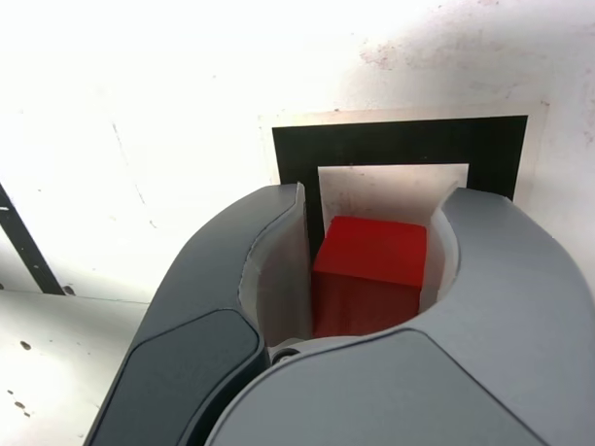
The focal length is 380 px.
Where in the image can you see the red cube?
[369,252]

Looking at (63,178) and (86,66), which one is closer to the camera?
(86,66)

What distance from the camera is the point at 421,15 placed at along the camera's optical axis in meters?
0.127

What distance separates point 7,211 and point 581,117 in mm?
295

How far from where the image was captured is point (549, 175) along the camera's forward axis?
0.144m

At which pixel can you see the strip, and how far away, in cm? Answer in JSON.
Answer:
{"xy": [16, 231], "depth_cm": 23.7}

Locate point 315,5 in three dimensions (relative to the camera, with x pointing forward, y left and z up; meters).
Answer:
(0.134, -0.006, 0.077)

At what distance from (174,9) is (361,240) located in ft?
0.378

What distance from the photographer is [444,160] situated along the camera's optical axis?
151mm

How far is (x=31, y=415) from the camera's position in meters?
0.383

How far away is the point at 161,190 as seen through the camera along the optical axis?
0.633 ft

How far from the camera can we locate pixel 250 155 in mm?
171

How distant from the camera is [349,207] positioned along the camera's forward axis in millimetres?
172

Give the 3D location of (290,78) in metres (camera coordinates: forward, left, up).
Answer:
(0.149, 0.003, 0.057)

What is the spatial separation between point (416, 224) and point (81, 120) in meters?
0.164

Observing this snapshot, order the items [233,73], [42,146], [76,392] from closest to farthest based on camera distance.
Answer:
[233,73], [42,146], [76,392]

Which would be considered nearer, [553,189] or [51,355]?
[553,189]

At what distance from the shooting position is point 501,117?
137mm
